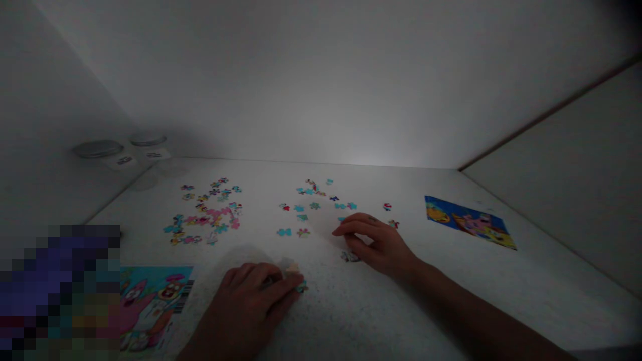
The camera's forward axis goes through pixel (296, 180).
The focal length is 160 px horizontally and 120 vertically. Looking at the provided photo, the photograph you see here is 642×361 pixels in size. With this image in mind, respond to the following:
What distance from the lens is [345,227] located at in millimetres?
230

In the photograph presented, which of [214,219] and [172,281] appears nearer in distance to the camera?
[172,281]

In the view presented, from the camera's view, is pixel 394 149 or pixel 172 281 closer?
pixel 172 281

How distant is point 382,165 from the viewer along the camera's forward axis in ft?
1.497

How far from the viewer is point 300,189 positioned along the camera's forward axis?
375 millimetres

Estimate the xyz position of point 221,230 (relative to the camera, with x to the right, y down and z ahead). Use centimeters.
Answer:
(-13.3, 11.8, 27.6)

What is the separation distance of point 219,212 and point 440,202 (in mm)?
512

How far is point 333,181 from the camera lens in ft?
1.335

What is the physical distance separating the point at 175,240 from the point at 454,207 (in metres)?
0.593

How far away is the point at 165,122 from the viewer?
30.2 cm

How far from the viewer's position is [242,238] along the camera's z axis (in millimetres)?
267

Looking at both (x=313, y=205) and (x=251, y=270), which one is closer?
(x=251, y=270)

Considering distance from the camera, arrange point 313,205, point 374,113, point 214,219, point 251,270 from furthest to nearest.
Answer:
point 374,113
point 313,205
point 214,219
point 251,270

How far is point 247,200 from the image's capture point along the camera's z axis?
0.333 meters

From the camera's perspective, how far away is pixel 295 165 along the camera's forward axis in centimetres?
43.7

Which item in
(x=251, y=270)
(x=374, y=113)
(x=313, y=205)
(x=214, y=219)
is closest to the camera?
(x=251, y=270)

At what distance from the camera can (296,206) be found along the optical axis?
0.332 m

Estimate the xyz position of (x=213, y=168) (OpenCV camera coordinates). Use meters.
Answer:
(-0.213, -0.040, 0.401)

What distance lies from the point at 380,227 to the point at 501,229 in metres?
0.349

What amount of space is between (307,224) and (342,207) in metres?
0.097

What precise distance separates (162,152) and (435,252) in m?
0.580

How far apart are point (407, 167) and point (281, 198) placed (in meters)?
0.400

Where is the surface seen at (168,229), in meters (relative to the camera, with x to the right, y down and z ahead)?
(-0.218, 0.112, 0.266)
